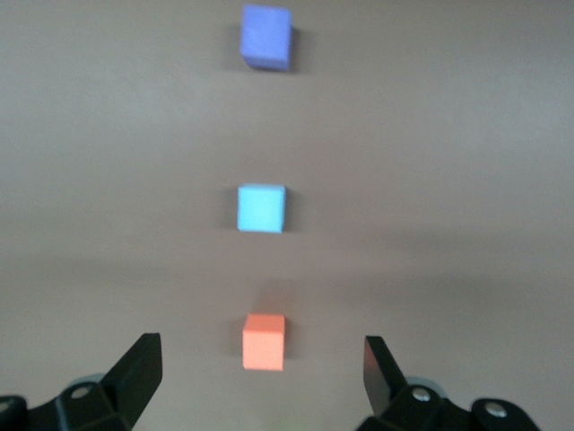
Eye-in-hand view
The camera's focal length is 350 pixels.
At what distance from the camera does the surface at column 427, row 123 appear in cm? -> Around 51.7 cm
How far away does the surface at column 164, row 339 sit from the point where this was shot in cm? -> Around 59.9 cm
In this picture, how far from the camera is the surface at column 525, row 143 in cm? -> Around 51.8 cm
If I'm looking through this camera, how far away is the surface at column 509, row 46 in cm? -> Around 49.3 cm
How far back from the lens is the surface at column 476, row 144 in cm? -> Around 52.0 cm
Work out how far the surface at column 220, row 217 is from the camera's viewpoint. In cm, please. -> Around 55.5 cm
